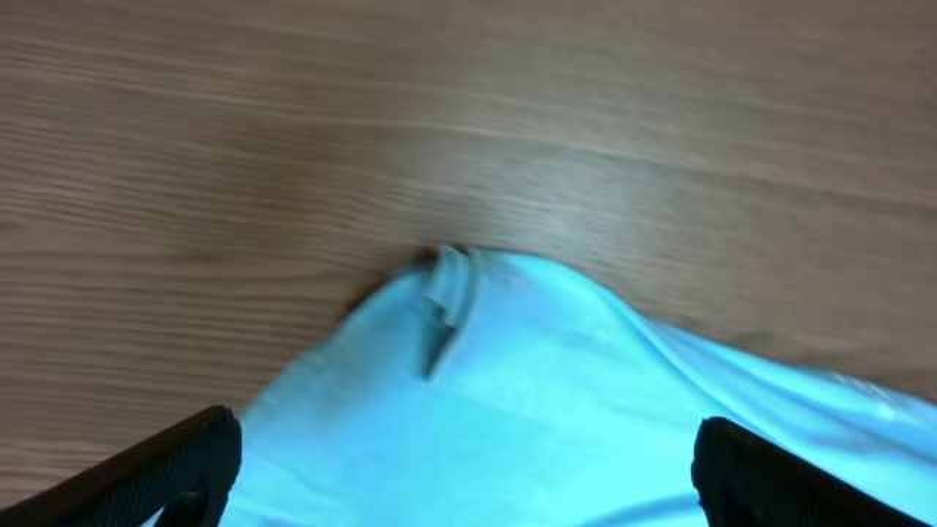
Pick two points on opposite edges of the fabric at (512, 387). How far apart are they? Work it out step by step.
Real size ≈ 38.8 cm
Edges: (270, 387), (879, 387)
Apparent size = 879 - 270 = 609 px
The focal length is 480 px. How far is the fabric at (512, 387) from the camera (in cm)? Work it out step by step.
Distance = focal length × real size / apparent size = 480 × 38.8 / 609 = 30.6 cm
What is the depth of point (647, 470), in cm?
30.3
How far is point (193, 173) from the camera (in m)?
0.258
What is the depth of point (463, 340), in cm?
28.2
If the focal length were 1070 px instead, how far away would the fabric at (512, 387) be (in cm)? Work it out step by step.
Distance = focal length × real size / apparent size = 1070 × 38.8 / 609 = 68.2 cm
